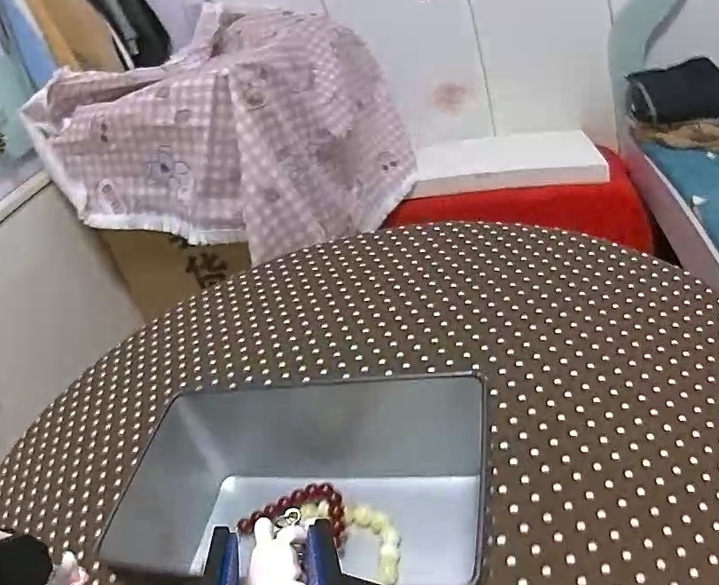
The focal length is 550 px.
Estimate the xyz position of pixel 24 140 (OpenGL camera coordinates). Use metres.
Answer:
(-0.707, 0.376, -1.021)

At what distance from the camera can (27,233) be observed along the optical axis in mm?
916

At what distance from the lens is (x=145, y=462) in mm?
211

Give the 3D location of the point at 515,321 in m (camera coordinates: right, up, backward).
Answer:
(0.099, -0.015, -0.338)

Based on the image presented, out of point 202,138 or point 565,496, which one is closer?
point 565,496

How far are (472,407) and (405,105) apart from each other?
1.487 m

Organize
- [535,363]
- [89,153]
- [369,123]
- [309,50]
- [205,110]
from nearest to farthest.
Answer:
1. [535,363]
2. [205,110]
3. [89,153]
4. [309,50]
5. [369,123]

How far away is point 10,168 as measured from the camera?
984mm

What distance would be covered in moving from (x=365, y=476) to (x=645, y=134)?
1355 millimetres

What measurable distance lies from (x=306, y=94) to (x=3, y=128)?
64.4cm

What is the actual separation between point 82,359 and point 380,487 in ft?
3.147

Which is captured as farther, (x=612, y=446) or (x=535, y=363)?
(x=535, y=363)

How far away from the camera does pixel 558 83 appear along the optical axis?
4.772 ft

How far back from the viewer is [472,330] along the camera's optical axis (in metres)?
0.340

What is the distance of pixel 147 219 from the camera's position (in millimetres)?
1007

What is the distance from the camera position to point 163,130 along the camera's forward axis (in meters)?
0.909

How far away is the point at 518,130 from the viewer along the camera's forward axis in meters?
1.561

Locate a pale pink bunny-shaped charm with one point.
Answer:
[273, 580]
